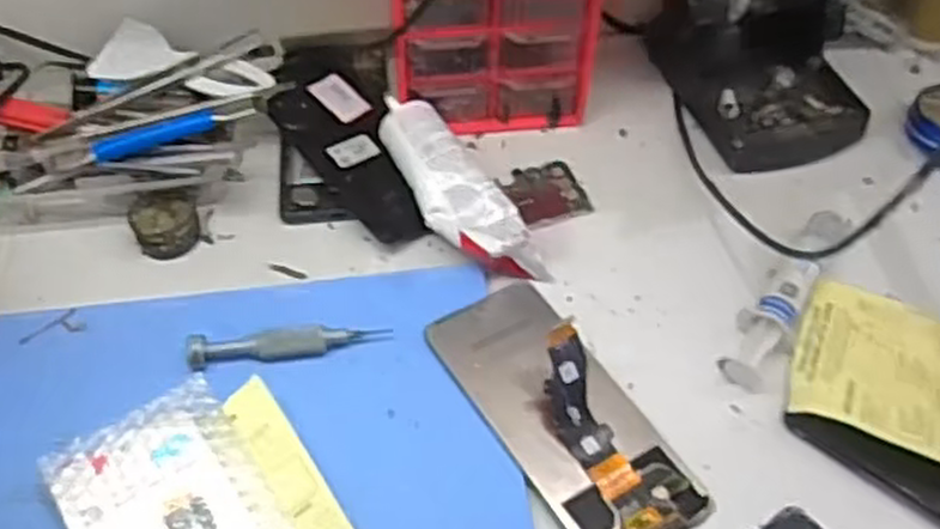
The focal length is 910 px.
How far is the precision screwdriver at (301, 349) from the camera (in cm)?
49.0
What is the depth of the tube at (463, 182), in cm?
55.9
